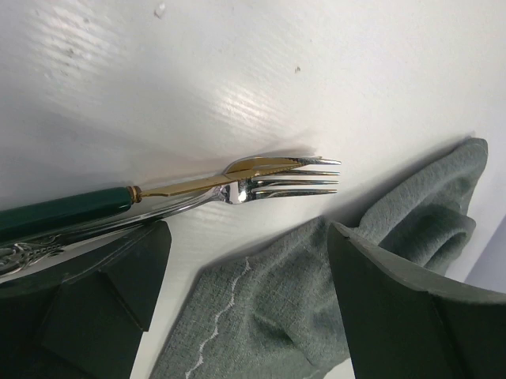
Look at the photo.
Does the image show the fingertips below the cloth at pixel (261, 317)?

No

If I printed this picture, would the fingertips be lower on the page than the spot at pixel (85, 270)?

No

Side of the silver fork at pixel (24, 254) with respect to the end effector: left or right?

Left

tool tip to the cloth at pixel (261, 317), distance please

Approx. 98 mm

